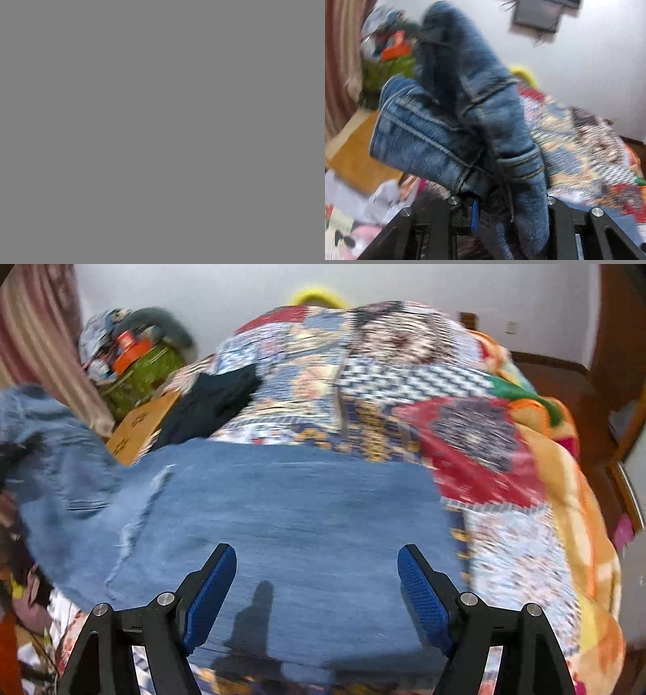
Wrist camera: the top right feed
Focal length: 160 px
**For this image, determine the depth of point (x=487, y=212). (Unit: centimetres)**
approx. 9.5 cm

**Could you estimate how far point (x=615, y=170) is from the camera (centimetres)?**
approx. 42.9 cm

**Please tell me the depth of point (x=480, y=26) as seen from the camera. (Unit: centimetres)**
approx. 122.3 cm

